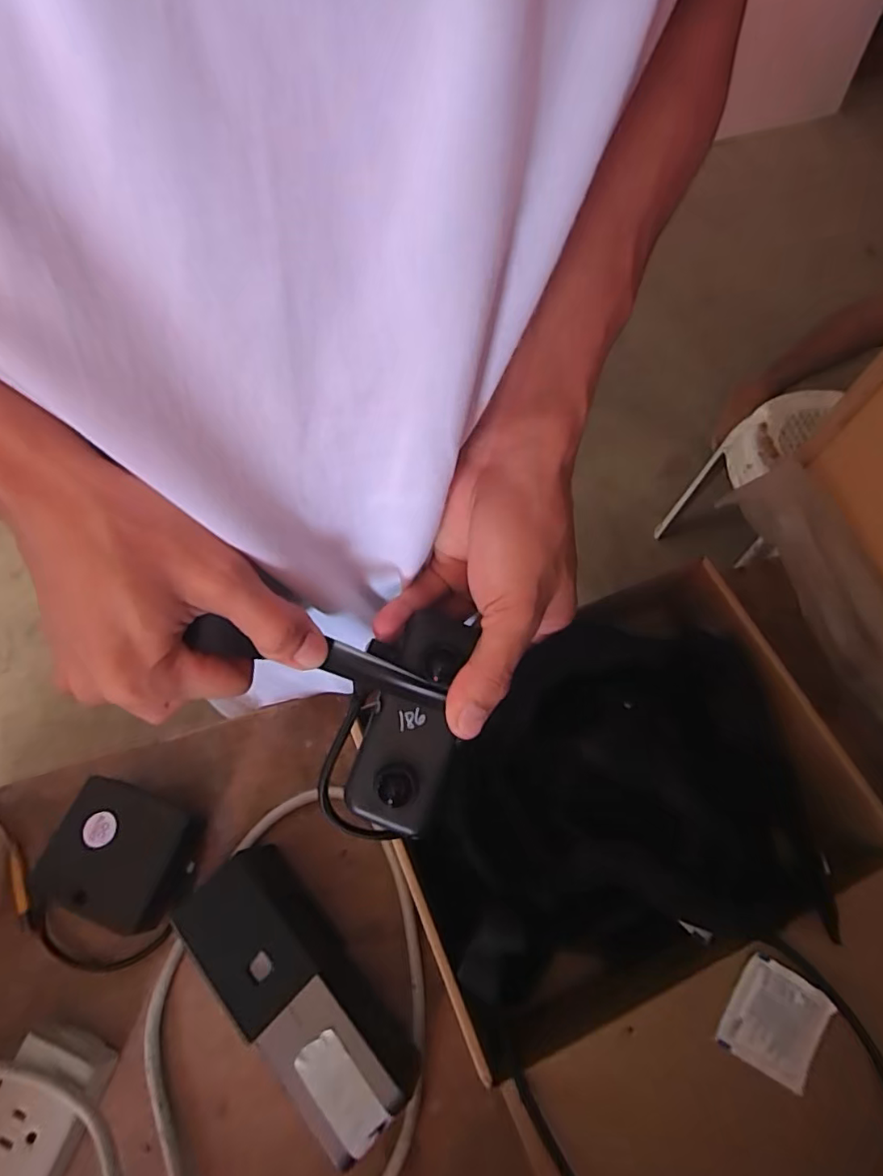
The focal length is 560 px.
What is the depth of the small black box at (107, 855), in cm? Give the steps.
Edges: (52, 834), (191, 882)
True size ≈ 9.5 cm
Size in the image = √((191 - 52)² + (882 - 834)²) = 147 px
Depth = focal length × true size / size in the image = 560 × 9.5 / 147 = 36.2 cm
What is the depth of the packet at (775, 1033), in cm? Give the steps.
Edges: (732, 992), (819, 1047)
True size ≈ 5.4 cm
Size in the image = √((819 - 732)² + (1047 - 992)²) = 103 px
Depth = focal length × true size / size in the image = 560 × 5.4 / 103 = 29.4 cm
